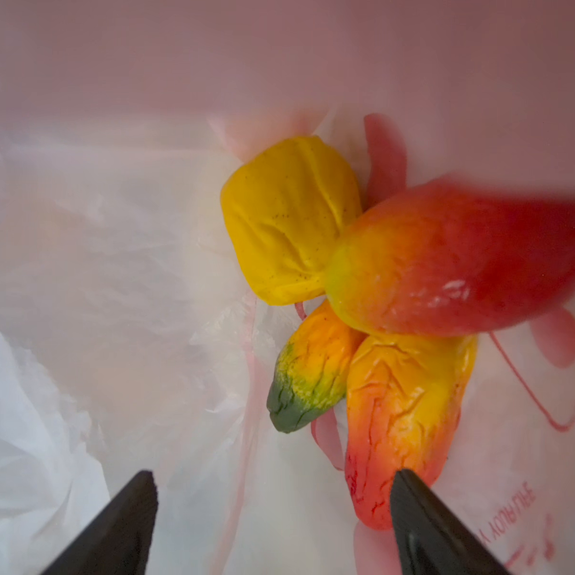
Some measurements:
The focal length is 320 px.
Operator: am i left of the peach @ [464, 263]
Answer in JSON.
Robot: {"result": true}
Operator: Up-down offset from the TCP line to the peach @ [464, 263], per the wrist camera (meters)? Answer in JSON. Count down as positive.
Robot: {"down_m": -0.053}
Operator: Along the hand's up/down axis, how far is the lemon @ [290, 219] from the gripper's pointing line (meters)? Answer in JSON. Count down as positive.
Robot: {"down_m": -0.054}
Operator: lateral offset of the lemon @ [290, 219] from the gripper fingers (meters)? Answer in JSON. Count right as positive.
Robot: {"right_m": 0.010}
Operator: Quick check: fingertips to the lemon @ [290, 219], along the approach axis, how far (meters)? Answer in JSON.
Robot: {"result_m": 0.082}
